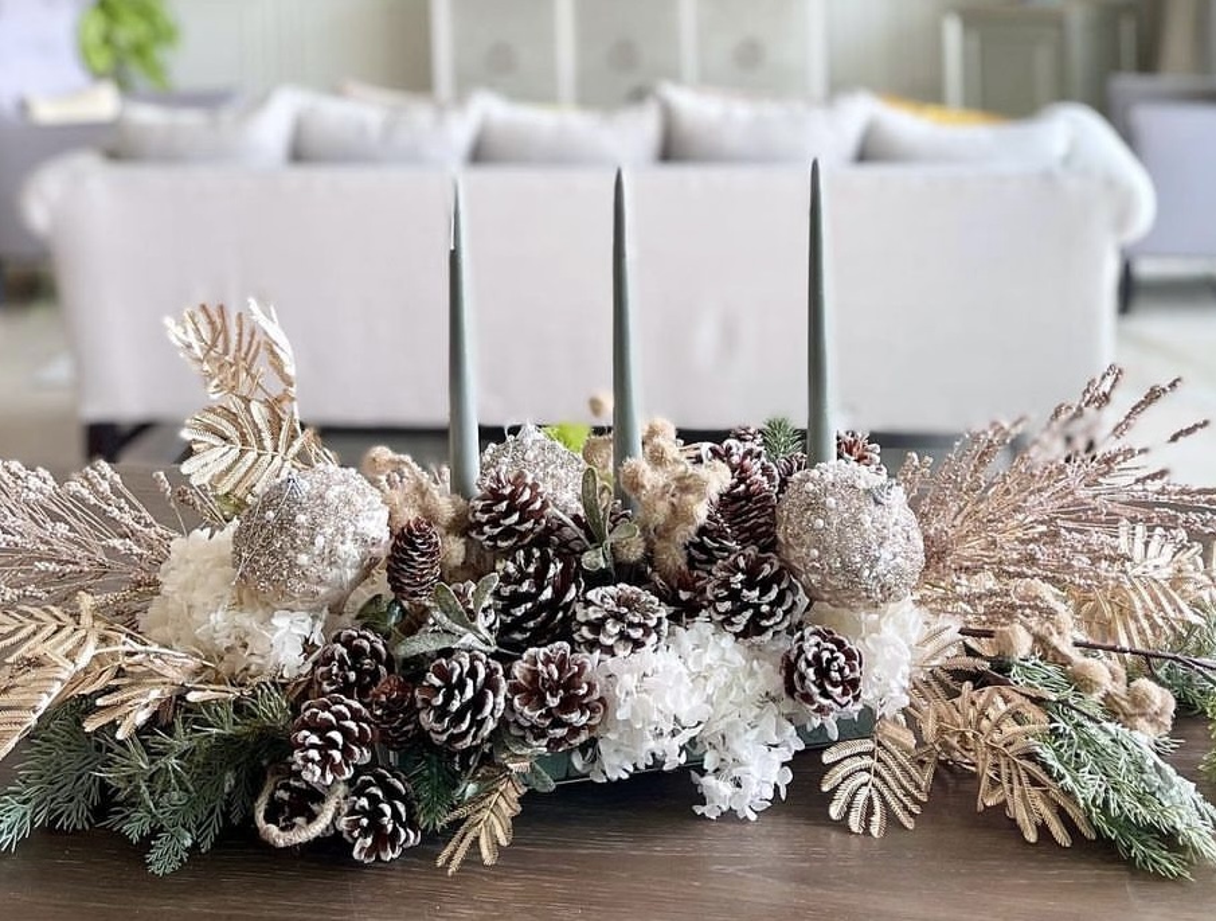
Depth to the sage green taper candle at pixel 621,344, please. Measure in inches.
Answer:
65.2 inches
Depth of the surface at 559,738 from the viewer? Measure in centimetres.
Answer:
161.3 centimetres
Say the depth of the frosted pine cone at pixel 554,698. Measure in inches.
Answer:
62.9 inches
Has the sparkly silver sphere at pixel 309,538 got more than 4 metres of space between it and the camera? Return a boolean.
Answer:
false
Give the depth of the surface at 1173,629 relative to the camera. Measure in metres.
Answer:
1.787 metres
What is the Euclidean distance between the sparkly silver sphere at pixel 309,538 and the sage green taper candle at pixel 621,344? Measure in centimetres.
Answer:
25.1 centimetres
